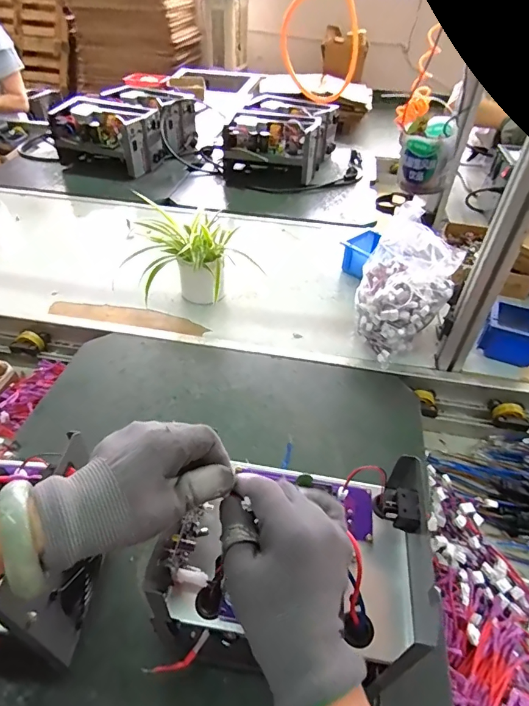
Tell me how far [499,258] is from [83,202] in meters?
1.17

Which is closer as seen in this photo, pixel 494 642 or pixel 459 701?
pixel 459 701

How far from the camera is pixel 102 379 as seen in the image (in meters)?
0.71

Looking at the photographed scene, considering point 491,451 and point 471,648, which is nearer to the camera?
point 471,648

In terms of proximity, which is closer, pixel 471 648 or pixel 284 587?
pixel 284 587

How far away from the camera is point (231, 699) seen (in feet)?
1.35

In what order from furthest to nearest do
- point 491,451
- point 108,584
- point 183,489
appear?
point 491,451 > point 108,584 > point 183,489

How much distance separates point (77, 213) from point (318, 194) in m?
0.73

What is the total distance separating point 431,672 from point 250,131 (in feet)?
4.28

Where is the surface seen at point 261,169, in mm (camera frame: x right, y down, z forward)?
(-9, -582, 1355)

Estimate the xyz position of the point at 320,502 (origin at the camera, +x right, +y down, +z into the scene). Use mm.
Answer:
(43, 116, 333)

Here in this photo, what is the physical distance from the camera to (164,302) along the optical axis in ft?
2.92

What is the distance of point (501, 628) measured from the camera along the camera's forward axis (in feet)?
1.69

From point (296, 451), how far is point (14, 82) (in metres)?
2.17

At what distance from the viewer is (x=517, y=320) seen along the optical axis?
854 millimetres

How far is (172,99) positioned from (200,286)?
968 mm

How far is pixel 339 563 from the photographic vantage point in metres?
0.28

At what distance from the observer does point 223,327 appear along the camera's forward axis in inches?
32.07

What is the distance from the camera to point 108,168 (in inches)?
55.42

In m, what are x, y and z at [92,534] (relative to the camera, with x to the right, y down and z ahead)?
(-0.105, 0.111, 0.262)

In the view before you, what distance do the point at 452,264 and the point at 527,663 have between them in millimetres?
539

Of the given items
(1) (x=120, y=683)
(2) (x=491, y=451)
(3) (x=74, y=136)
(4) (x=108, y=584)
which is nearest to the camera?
(1) (x=120, y=683)

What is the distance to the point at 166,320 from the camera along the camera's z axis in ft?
2.73
